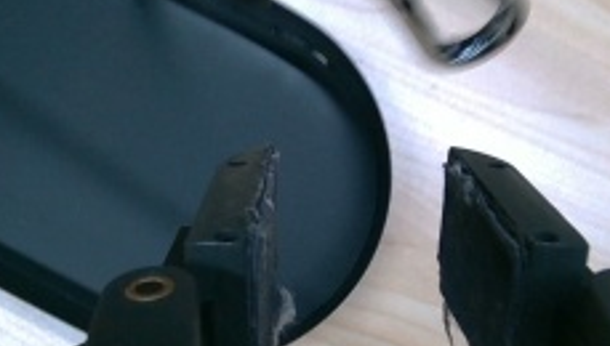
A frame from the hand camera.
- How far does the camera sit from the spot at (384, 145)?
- 25.5 cm.
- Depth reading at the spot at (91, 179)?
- 25.9 cm.
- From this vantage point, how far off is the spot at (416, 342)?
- 25.9 cm.
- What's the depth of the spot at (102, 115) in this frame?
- 26.2 cm.
